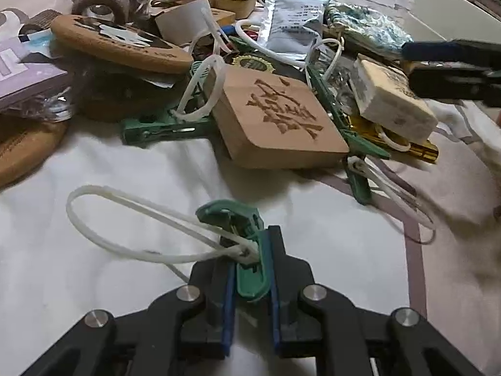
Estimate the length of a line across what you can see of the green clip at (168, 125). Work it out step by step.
Real size ≈ 1.6 cm
Edge pixels: (166, 110), (170, 140)
Size in the image = √((170 - 166)² + (140 - 110)²) = 30 px
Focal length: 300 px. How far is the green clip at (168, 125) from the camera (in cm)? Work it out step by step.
Depth = focal length × real size / size in the image = 300 × 1.6 / 30 = 16.0 cm
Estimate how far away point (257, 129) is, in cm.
13.5
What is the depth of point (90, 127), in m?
0.146
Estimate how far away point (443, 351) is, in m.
0.047
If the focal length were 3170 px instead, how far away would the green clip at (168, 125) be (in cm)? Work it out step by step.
Depth = focal length × real size / size in the image = 3170 × 1.6 / 30 = 169.1 cm
